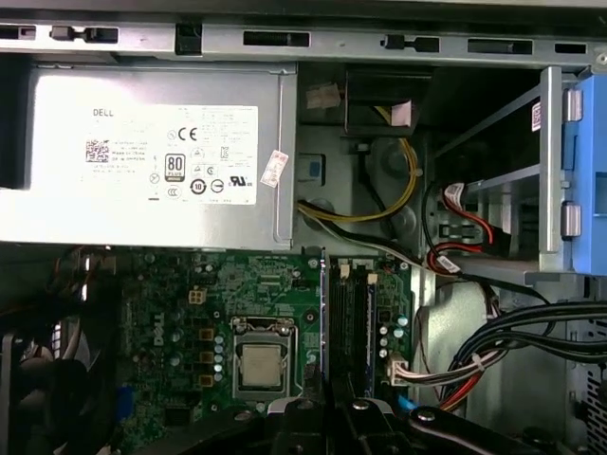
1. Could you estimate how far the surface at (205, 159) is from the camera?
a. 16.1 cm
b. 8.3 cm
a
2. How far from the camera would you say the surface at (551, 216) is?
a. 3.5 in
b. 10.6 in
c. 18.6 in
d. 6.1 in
d
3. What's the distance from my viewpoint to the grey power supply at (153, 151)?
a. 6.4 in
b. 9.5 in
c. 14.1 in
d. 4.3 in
a
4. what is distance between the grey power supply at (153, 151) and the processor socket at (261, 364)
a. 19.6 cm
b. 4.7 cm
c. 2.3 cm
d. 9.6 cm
a
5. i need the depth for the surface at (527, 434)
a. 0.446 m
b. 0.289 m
b
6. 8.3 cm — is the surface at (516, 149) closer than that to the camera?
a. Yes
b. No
b
